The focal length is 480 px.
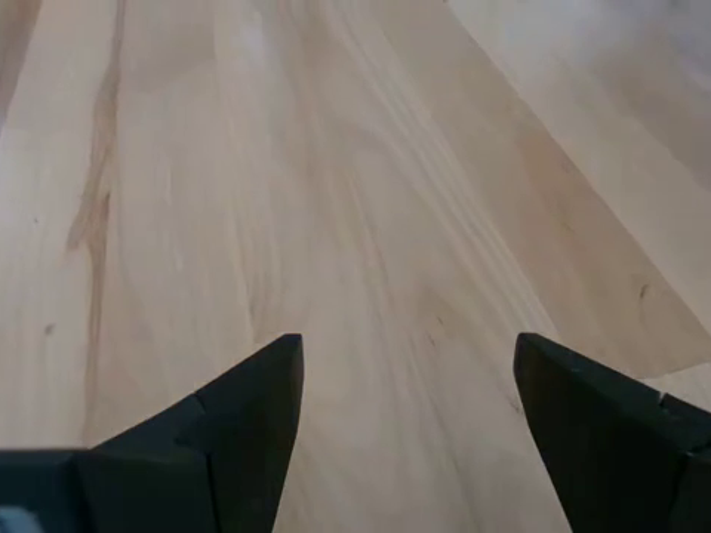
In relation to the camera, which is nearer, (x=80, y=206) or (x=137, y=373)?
(x=137, y=373)

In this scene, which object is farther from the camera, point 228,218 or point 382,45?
point 382,45

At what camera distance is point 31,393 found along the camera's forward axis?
0.446 ft

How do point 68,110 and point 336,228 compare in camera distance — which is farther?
point 68,110

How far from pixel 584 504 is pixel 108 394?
0.12m

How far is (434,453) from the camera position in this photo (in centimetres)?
12.7

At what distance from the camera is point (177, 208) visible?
0.594 feet

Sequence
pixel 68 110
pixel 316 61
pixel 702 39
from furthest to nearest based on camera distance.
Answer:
pixel 702 39
pixel 316 61
pixel 68 110

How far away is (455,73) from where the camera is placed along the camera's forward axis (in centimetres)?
24.1

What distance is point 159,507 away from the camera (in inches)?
1.84

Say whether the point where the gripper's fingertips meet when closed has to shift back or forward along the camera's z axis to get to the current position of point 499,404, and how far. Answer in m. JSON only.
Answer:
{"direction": "forward", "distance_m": 0.027}

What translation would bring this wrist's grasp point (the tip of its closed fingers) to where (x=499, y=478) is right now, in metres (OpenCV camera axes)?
(0.025, 0.036, 0.014)

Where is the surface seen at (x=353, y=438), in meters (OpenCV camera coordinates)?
(-0.001, 0.047, 0.129)

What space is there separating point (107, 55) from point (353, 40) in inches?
5.05

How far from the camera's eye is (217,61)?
0.24m

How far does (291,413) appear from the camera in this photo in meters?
0.09

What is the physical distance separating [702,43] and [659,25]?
0.085ft

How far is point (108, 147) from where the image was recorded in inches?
7.95

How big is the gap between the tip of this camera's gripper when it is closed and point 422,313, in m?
0.05

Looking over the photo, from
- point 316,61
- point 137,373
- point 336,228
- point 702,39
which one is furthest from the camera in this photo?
point 702,39

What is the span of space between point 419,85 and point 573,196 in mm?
94

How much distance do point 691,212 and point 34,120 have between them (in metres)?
0.28

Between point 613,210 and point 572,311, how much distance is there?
5.5 centimetres

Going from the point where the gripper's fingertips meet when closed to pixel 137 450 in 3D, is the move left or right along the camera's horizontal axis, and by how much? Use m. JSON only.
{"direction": "left", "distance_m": 0.038}

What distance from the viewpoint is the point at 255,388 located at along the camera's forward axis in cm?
7.6

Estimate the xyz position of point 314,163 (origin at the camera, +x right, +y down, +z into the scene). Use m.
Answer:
(-0.017, -0.042, 0.198)

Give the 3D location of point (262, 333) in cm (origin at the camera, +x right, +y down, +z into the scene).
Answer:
(-2.9, 2.1, 14.9)
